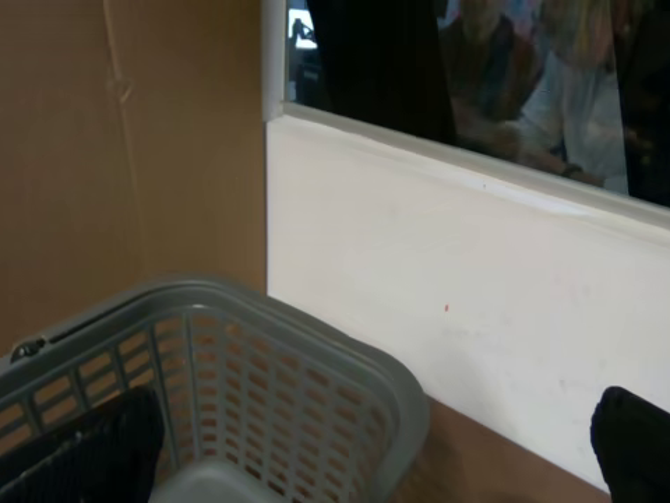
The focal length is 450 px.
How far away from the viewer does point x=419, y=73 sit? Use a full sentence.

The camera is separated from point x=419, y=73 by 59.2 cm.

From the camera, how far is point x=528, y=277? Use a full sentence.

The distance between the lens and point x=528, y=277 is 54.8 cm.

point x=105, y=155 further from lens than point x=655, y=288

yes

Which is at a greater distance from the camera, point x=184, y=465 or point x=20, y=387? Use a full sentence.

Of the pair point x=184, y=465 and point x=20, y=387, the one farther out is point x=184, y=465.

